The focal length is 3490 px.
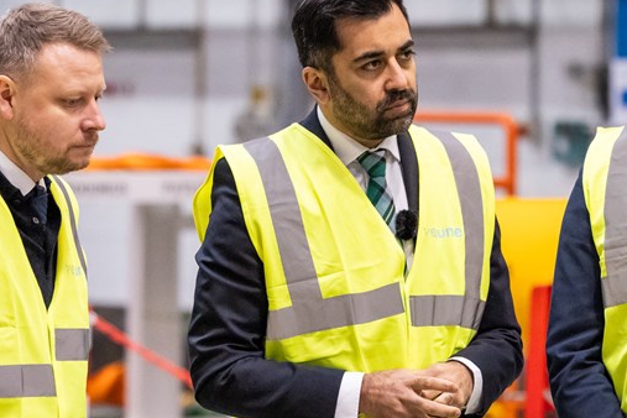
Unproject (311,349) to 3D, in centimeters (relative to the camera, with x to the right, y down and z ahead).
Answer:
(0, 26, 656)

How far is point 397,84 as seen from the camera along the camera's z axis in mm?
6580

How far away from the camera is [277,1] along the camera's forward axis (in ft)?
93.8

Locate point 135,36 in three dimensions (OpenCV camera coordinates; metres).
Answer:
(-1.52, -1.48, 29.97)

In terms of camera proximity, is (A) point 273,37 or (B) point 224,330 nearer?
(B) point 224,330

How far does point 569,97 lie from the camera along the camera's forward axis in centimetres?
2640

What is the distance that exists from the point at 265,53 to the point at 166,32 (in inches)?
48.4

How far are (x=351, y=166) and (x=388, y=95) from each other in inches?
9.3

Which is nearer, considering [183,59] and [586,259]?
[586,259]

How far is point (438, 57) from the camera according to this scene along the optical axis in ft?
90.0

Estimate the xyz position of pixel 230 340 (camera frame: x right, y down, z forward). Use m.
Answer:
(-0.16, 0.25, 6.57)

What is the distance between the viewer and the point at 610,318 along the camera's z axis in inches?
255

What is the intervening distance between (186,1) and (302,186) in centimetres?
2299

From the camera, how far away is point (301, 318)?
6.57 metres

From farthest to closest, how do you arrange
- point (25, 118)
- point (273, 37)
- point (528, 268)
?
point (273, 37) > point (528, 268) > point (25, 118)

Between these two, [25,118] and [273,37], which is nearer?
[25,118]

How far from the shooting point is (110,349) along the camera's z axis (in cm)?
2574

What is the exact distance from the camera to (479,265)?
270 inches

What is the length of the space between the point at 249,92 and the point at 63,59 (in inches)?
884

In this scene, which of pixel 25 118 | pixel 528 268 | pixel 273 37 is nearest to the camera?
pixel 25 118

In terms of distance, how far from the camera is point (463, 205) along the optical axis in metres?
6.84

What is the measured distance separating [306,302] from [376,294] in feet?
0.44

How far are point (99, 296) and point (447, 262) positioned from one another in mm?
23921
